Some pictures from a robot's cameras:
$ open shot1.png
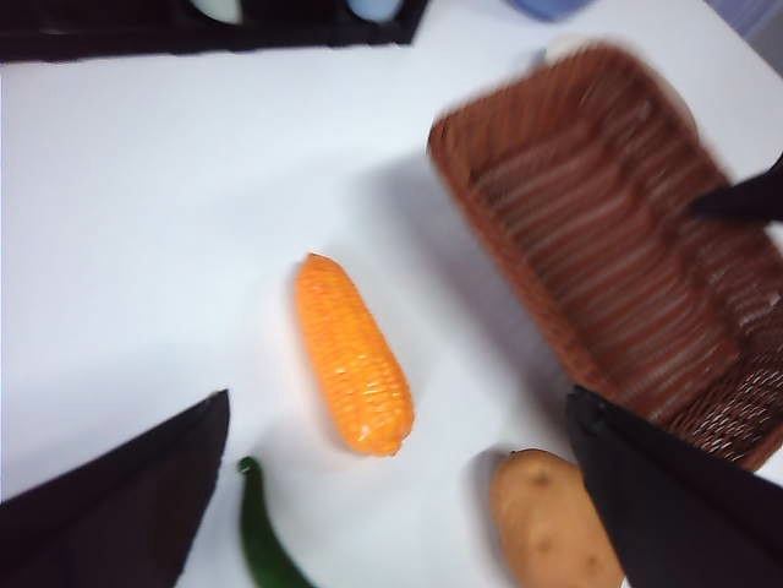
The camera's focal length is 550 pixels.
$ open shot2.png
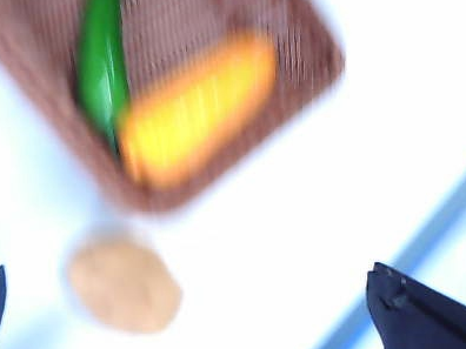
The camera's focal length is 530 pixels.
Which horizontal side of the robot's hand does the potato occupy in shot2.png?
Left
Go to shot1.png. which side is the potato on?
Right
